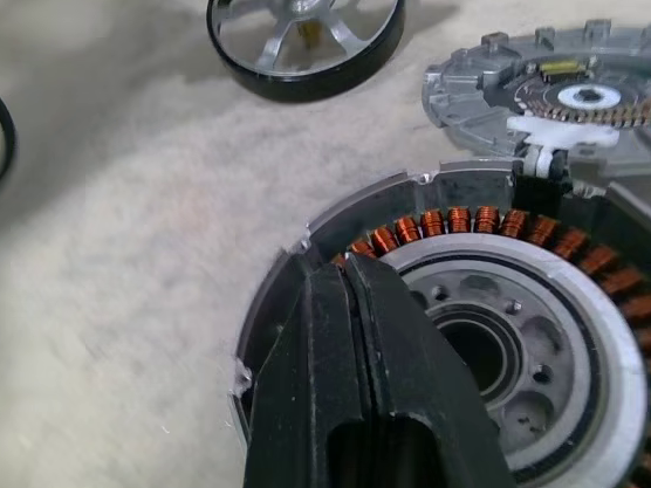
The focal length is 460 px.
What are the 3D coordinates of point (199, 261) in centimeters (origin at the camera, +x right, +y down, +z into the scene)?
(-4.2, 0.6, 15.0)

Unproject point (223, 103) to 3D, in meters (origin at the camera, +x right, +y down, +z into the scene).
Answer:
(-0.045, -0.062, 0.199)

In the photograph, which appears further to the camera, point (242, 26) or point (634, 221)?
point (242, 26)

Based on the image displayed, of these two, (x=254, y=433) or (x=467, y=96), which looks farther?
(x=467, y=96)

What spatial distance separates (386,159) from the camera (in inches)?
6.14

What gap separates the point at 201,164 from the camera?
17.9 cm

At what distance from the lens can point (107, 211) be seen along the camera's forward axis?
0.583ft

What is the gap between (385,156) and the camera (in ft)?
0.515

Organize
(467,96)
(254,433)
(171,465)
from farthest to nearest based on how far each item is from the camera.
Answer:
1. (467,96)
2. (171,465)
3. (254,433)

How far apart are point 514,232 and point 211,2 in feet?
0.507

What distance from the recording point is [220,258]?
149mm

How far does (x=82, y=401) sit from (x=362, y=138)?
12.4cm

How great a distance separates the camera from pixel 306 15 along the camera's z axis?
0.181m

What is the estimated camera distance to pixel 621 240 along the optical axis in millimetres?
103

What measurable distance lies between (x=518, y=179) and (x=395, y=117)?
0.066 metres

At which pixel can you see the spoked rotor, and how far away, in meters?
[305,14], 0.181 meters

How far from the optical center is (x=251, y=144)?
0.179 metres

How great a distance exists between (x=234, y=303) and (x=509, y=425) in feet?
0.261
